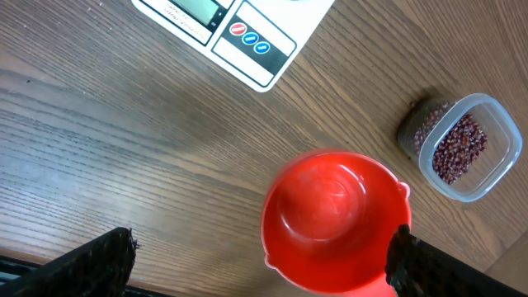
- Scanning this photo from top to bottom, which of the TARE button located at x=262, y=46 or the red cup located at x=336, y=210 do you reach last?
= the red cup
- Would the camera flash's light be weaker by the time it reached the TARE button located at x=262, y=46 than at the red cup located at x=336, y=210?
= yes
